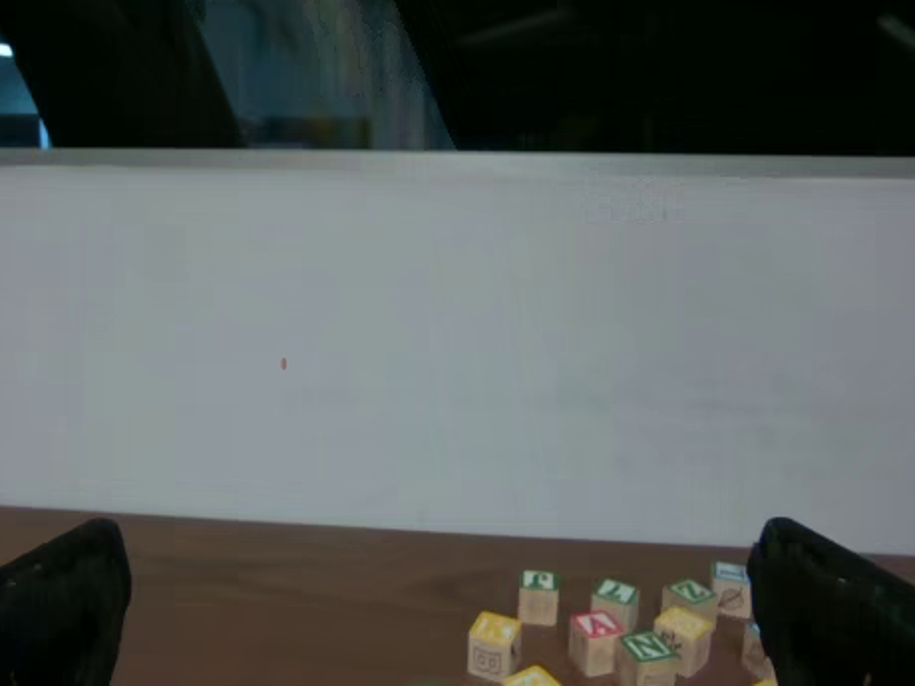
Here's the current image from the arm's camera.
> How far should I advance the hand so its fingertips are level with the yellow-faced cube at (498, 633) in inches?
9.3 inches
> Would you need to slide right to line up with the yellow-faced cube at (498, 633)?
yes
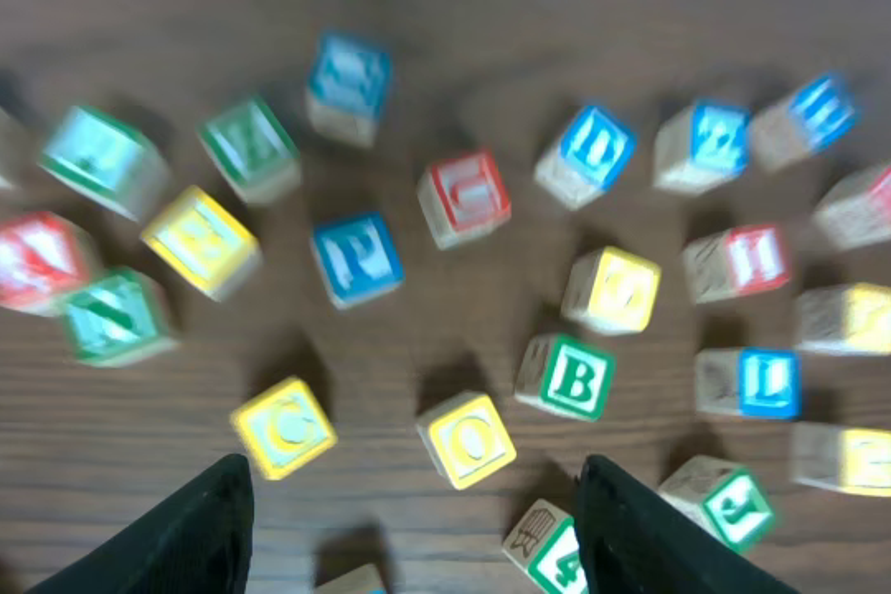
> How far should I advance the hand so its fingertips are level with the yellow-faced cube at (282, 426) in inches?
3.8 inches
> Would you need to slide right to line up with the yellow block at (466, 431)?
yes
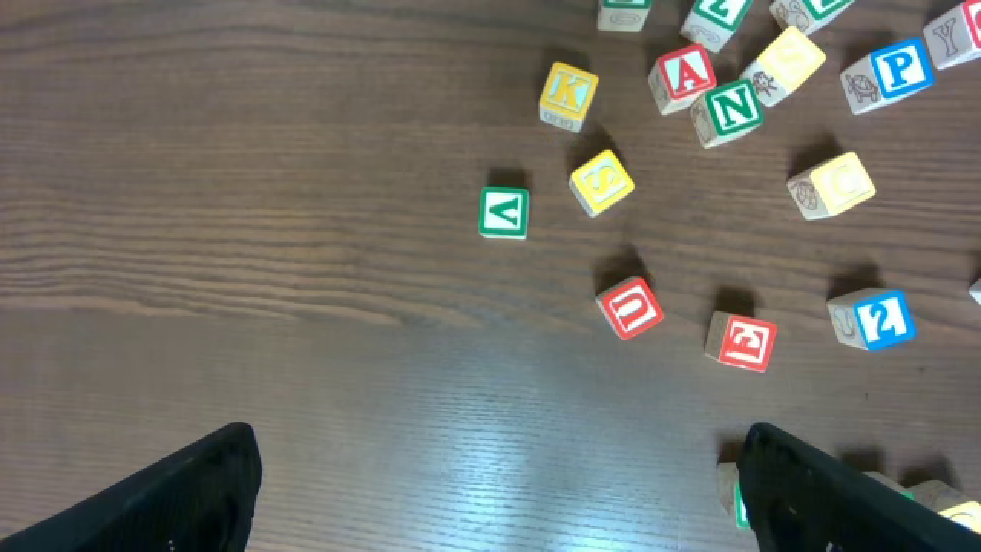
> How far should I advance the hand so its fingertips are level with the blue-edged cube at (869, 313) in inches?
7.4 inches
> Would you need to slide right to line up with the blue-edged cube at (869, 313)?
yes
